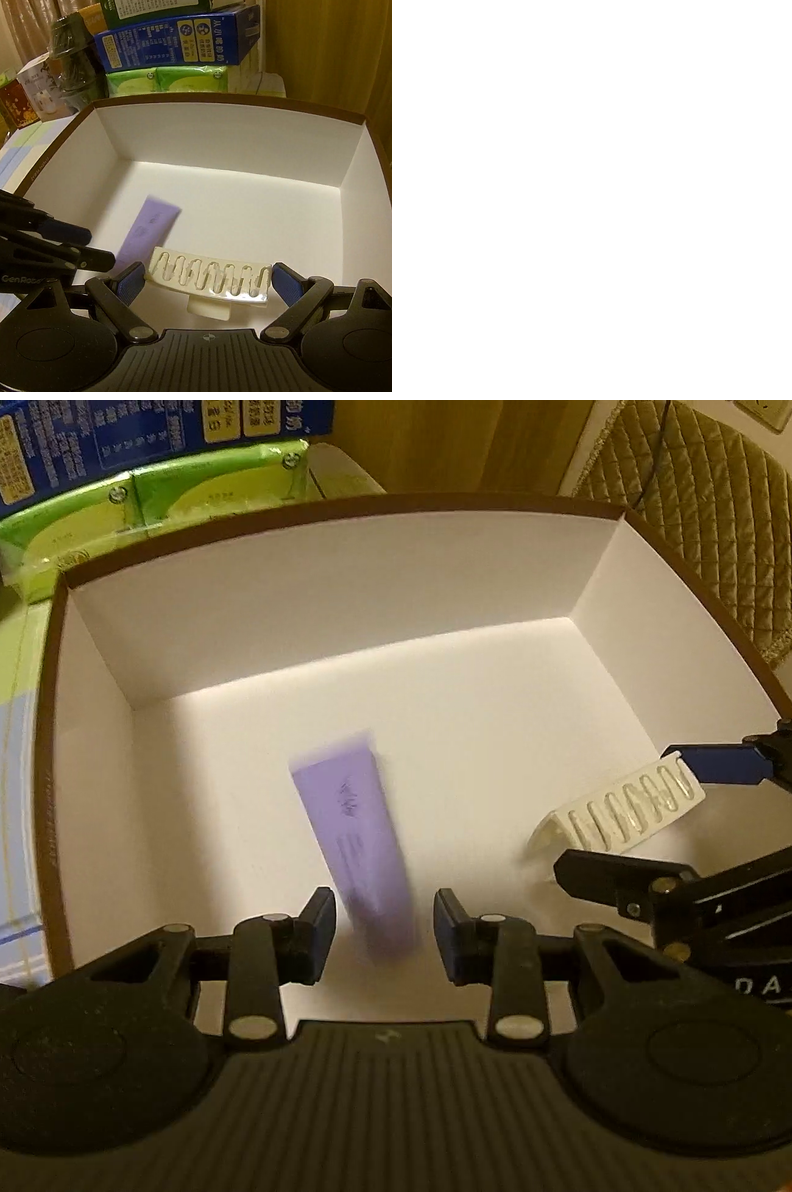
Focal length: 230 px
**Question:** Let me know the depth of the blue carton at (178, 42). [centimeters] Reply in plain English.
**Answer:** Looking through the camera, the blue carton at (178, 42) is about 31.9cm away.

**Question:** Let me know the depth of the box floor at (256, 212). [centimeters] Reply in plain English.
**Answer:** Looking through the camera, the box floor at (256, 212) is about 26.7cm away.

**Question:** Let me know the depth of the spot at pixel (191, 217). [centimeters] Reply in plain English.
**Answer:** Looking through the camera, the spot at pixel (191, 217) is about 27.7cm away.

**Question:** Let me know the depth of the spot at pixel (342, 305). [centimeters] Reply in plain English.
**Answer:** Looking through the camera, the spot at pixel (342, 305) is about 7.3cm away.

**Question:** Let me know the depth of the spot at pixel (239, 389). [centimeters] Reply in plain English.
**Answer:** Looking through the camera, the spot at pixel (239, 389) is about 3.5cm away.

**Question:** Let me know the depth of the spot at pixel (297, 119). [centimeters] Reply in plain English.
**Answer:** Looking through the camera, the spot at pixel (297, 119) is about 21.7cm away.

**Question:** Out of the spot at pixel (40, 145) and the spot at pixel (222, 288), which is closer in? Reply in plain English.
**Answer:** Checking the spot at pixel (40, 145) against the spot at pixel (222, 288), the one with less depth is the spot at pixel (222, 288).

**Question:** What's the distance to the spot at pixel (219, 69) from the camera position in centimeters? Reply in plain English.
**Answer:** Along the camera's viewing axis, the spot at pixel (219, 69) is 33.1cm out.

